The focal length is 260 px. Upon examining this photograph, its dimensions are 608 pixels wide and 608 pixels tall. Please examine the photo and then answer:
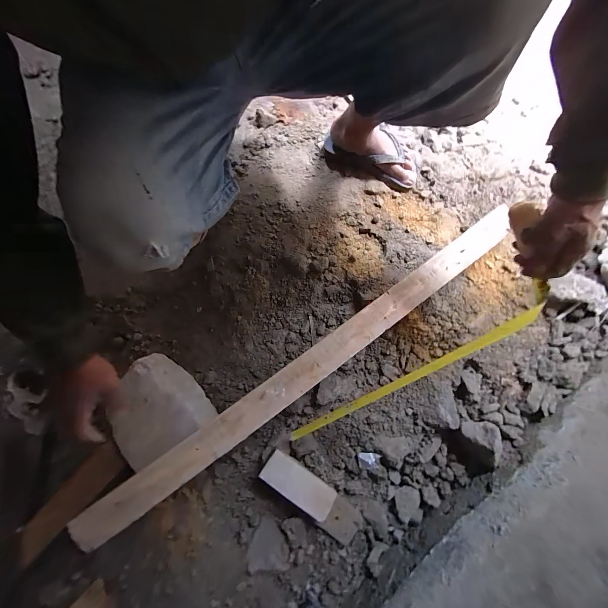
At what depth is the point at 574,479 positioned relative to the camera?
360 mm

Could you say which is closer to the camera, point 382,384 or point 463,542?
point 463,542

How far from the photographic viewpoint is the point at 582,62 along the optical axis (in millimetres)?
276

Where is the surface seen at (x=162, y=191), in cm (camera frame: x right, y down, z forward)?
(-13.2, -10.5, 24.7)

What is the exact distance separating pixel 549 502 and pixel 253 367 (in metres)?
0.511

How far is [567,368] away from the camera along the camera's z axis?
0.513 metres

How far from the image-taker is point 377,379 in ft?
1.867

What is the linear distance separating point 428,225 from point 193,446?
25.69 inches

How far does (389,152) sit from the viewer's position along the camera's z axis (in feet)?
1.940

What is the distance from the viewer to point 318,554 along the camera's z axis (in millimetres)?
517

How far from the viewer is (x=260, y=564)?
0.486 metres

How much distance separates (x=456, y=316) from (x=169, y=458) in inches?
23.75

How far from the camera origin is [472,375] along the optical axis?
0.543 m

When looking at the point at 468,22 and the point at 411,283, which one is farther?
the point at 411,283

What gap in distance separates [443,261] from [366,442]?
396 millimetres

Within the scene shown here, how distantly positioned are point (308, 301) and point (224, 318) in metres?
0.189

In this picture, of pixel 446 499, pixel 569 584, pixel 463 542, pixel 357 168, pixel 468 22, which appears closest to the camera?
pixel 468 22

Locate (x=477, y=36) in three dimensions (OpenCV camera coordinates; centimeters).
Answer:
(15.6, -24.0, 23.7)

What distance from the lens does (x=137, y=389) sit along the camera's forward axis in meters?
0.485

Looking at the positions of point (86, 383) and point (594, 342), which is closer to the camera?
point (86, 383)

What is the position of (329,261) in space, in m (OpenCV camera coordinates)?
(0.060, -0.097, 0.609)

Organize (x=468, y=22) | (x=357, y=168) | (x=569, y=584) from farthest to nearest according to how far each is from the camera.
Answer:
1. (x=357, y=168)
2. (x=569, y=584)
3. (x=468, y=22)

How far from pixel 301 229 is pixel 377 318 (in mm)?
274
